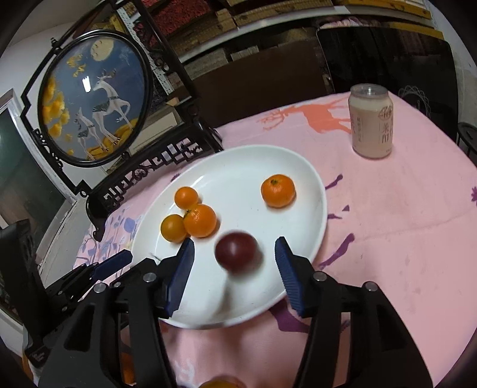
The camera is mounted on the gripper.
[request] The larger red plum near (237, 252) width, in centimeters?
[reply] It's about 3.6 centimeters across.
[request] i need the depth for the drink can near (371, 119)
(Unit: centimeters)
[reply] It's about 16.1 centimeters away.
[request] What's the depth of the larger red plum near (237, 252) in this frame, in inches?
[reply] The larger red plum near (237, 252) sits about 5.9 inches away.
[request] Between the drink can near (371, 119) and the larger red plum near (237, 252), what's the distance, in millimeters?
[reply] Looks like 212 millimeters.
